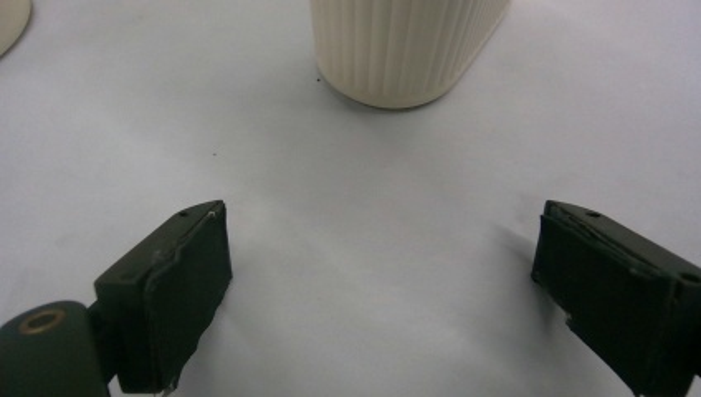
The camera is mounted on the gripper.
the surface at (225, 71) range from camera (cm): 13.5
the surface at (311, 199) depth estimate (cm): 11.1
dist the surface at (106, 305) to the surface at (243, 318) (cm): 4.4
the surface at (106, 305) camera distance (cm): 5.6
